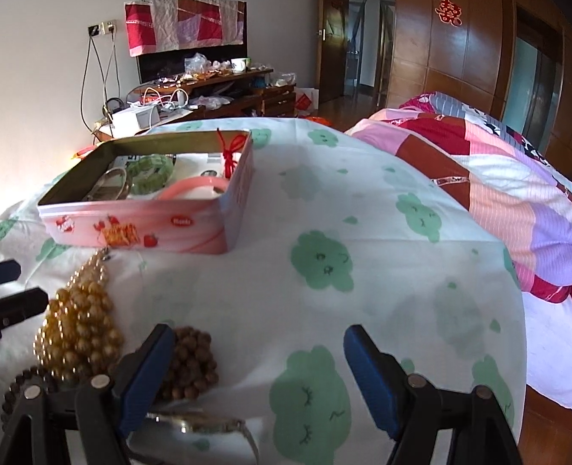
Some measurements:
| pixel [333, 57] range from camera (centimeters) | 284.0 |
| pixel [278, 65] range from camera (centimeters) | 213.7 |
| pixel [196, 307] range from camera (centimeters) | 15.3 |
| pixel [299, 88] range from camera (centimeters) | 257.7 |
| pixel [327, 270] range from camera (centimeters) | 18.1 |
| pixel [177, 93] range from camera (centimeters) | 110.6 |
